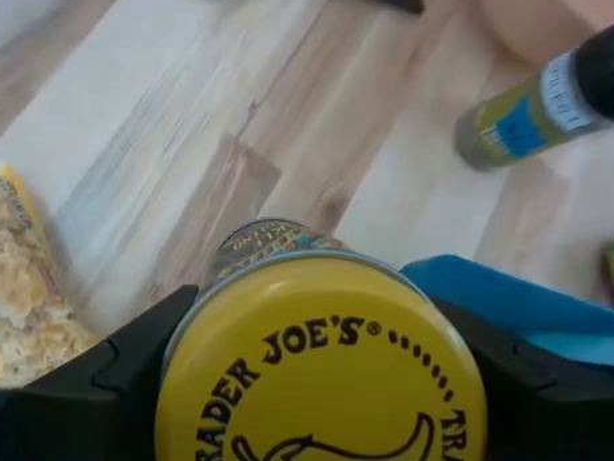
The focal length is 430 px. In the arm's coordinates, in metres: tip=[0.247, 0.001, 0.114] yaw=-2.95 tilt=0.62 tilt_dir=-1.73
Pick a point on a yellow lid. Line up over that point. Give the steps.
Yellow lid: at (319, 358)
Going straight down, the gripper lands at: (225, 319)
Offset right in the picture ≈ -0.013 m (measured parallel to the ground, though from here the point appears right of the landing spot)
Offset up in the picture ≈ -0.010 m
Picture right, in the arm's axes = (cos(yaw), sin(yaw)) = (cos(-2.95), sin(-2.95)) = (-0.982, -0.190)
Picture up, in the arm's axes = (-sin(yaw), cos(yaw)) = (0.190, -0.982)
Move = offset right · picture right + offset up · picture up = -0.013 · (-0.982, -0.190) + (-0.010) · (0.190, -0.982) = (0.011, 0.012) m
New position = tip + move = (0.247, 0.001) + (0.011, 0.012) = (0.258, 0.013) m
Distance to move = √(0.011² + 0.012²) = 0.016 m
Lined up to begin with (within 0.02 m)? 0.016 < 0.02, so yes
